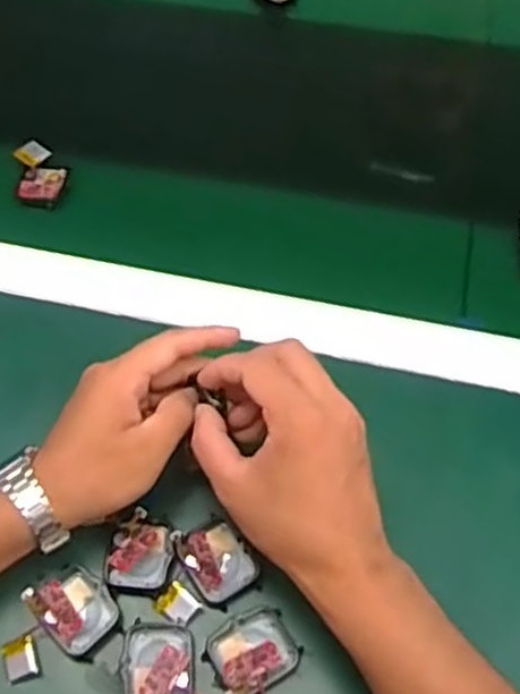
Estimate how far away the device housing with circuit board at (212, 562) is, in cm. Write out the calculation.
Edges: (198, 526), (238, 594)
Physical size ≈ 4.5 cm
Size in pixels = √((238 - 198)² + (594 - 526)²) = 79 px
Focal length ≈ 800 px
Distance = focal length × physical size / size in pixels = 800 × 4.5 / 79 = 45.6 cm
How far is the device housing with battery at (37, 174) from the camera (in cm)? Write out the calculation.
Edges: (37, 140), (37, 206)
Physical size ≈ 5.1 cm
Size in pixels = 206 - 140 = 66 px
Distance = focal length × physical size / size in pixels = 800 × 5.1 / 66 = 61.8 cm
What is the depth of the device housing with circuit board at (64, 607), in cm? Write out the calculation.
Edges: (41, 580), (90, 652)
Physical size ≈ 4.9 cm
Size in pixels = √((90 - 41)² + (652 - 580)²) = 87 px
Distance = focal length × physical size / size in pixels = 800 × 4.9 / 87 = 45.1 cm
